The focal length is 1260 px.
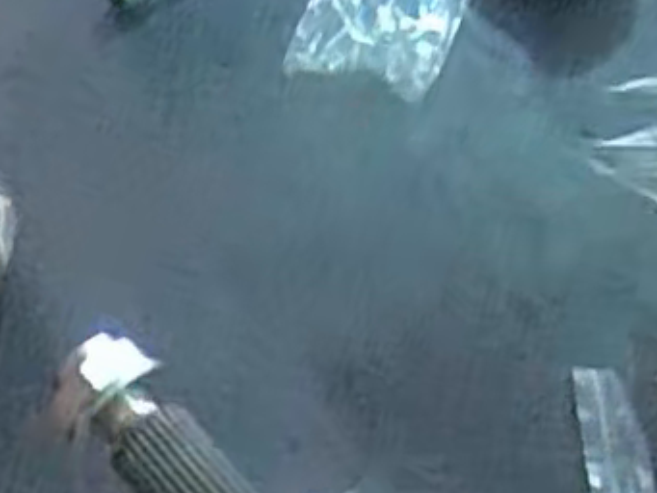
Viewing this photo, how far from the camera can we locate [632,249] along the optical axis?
0.624 metres

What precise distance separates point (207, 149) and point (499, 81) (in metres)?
0.169

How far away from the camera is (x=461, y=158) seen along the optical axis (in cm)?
67.2

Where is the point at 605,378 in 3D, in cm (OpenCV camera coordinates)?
(12.9, 6.2, 60.2)

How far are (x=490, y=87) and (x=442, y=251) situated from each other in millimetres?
117

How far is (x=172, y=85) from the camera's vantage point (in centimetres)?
74.2

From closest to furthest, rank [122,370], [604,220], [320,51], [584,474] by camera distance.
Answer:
[122,370] → [584,474] → [604,220] → [320,51]

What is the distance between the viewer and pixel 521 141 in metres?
0.677

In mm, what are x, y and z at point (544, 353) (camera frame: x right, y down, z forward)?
(103, 51, 613)

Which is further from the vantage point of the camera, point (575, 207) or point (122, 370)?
point (575, 207)

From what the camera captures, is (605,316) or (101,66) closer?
(605,316)

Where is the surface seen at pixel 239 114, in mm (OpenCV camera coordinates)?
(-51, -76, 717)

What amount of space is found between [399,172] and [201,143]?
0.121m

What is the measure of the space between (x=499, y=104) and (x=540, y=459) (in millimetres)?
205

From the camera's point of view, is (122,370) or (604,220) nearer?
(122,370)

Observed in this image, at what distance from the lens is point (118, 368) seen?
0.371m

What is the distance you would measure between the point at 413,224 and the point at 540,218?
0.211 ft

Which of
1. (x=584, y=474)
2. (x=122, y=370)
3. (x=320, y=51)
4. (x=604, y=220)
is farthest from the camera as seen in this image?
(x=320, y=51)

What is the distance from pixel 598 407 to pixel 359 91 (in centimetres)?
22.4

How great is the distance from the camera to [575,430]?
0.591 meters

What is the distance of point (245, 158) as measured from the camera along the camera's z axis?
0.704m

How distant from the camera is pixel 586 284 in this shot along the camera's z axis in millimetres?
623

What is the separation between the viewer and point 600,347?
0.608 metres
